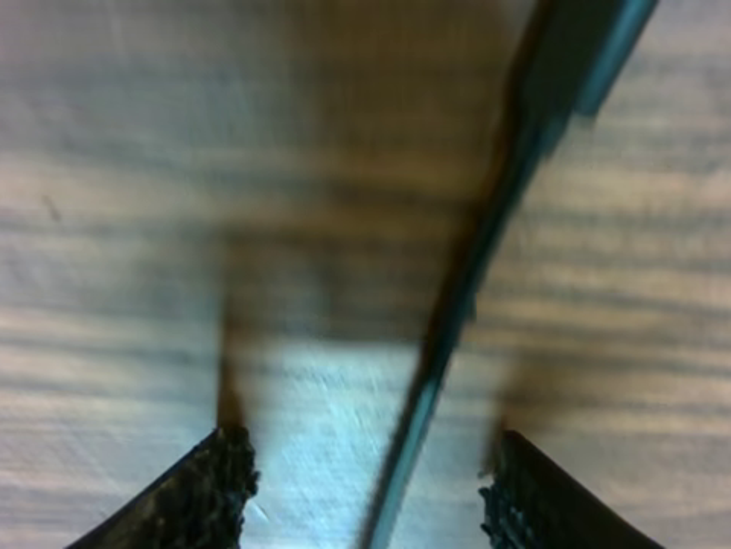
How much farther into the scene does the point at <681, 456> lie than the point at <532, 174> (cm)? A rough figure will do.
Behind the point at <532, 174>, at a greater camera distance, sits the point at <681, 456>, by 3 centimetres.

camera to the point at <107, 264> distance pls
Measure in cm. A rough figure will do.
Judging by eye, the point at <107, 264> is 8 centimetres from the camera.

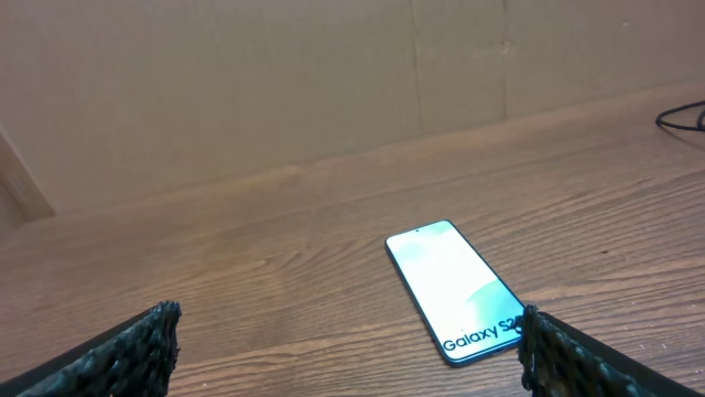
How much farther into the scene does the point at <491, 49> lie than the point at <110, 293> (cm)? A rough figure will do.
Behind the point at <110, 293>, at a greater camera distance, sits the point at <491, 49>, by 16 centimetres.

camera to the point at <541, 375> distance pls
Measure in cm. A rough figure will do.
Judging by eye, the point at <541, 375> is 9 centimetres from the camera.

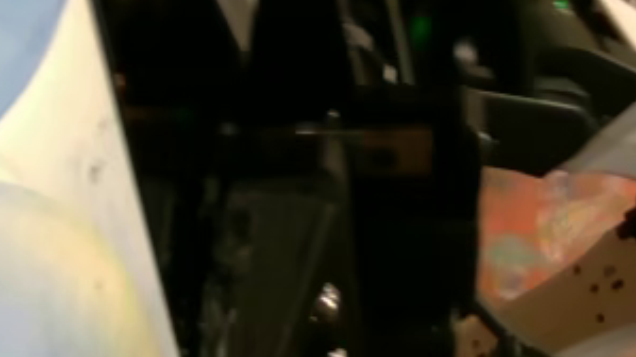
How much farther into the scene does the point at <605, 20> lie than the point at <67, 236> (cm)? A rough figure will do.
Behind the point at <67, 236>, at a greater camera distance, sits the point at <605, 20>, by 18 centimetres.

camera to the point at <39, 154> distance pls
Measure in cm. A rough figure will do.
Judging by eye, the point at <39, 154> is 6 centimetres from the camera.

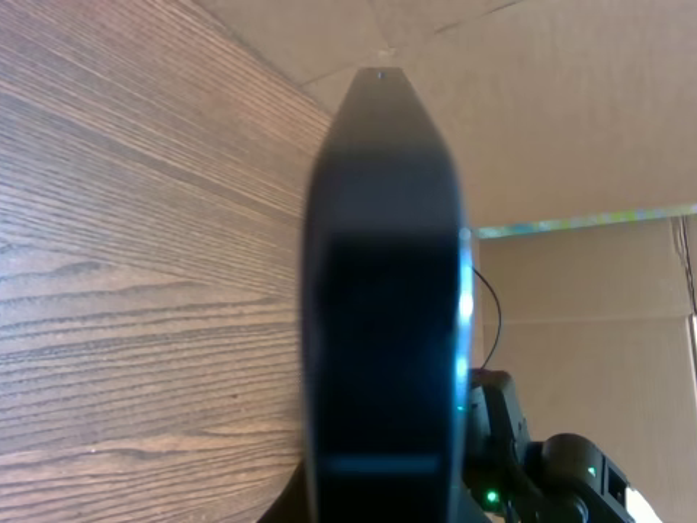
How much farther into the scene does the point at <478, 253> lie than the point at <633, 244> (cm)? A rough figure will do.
Behind the point at <633, 244>, at a greater camera distance, sits the point at <478, 253>, by 20 centimetres.

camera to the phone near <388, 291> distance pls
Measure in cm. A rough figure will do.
Judging by eye, the phone near <388, 291> is 5 centimetres from the camera.

